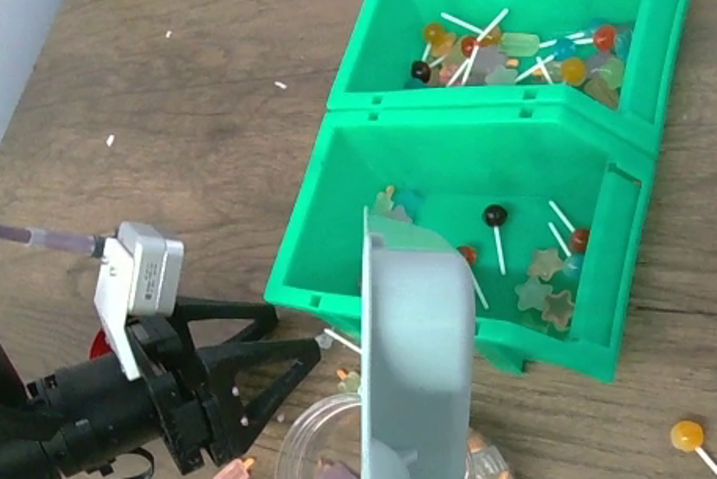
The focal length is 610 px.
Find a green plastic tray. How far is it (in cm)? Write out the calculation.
Pixel: (518, 157)
Edges: (302, 183), (634, 262)
Apparent size = √((634 − 302)² + (262 − 183)²) = 341 px
Real size ≈ 18.4 cm
Depth = focal length × real size ÷ apparent size = 610 × 18.4 ÷ 341 = 32.9 cm
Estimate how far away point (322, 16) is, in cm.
51.2
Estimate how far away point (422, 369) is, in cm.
12.1
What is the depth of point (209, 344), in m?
0.449
